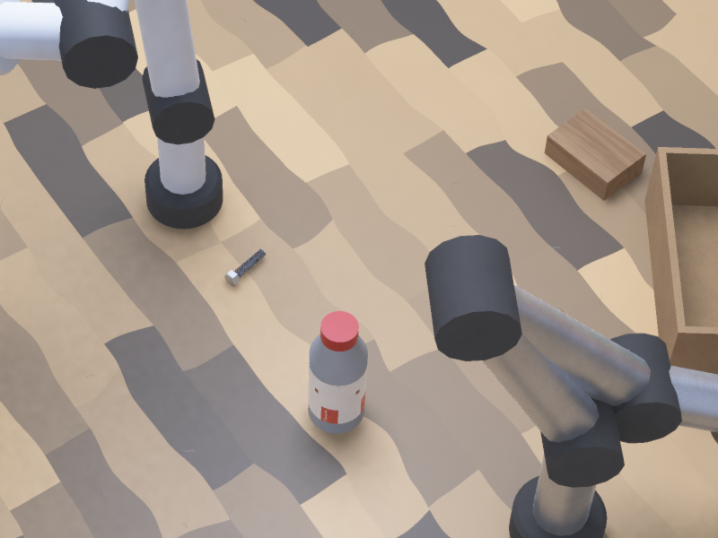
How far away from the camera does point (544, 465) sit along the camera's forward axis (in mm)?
1404

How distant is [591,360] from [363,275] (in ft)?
1.237

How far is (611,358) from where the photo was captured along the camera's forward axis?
1.326 m

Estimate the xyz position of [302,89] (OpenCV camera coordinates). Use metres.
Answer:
(-0.053, -0.171, 1.775)

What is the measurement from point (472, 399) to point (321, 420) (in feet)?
0.431

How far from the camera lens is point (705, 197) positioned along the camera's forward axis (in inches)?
66.57

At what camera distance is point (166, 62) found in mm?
1511

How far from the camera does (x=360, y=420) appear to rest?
1.550 metres

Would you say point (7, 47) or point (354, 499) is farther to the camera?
point (354, 499)

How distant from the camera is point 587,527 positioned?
1.459 m

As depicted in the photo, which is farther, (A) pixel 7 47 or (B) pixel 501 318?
(A) pixel 7 47

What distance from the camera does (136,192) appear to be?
5.551ft

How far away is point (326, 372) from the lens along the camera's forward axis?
1.478 meters

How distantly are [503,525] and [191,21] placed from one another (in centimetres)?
61.9

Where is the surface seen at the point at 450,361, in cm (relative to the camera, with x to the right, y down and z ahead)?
(7.8, 7.9, 159.1)

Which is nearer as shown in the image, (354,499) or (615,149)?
(354,499)

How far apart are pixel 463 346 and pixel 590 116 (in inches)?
22.38
